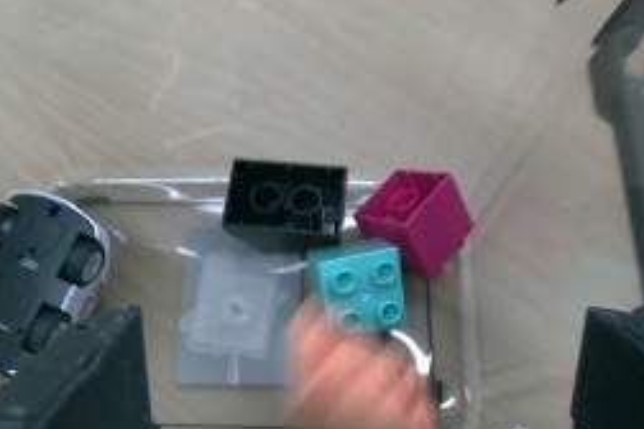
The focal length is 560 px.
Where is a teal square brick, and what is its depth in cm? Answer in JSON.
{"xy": [353, 269], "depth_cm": 21.4}
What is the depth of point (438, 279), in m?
0.244
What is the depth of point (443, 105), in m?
0.274
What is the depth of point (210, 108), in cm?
27.1
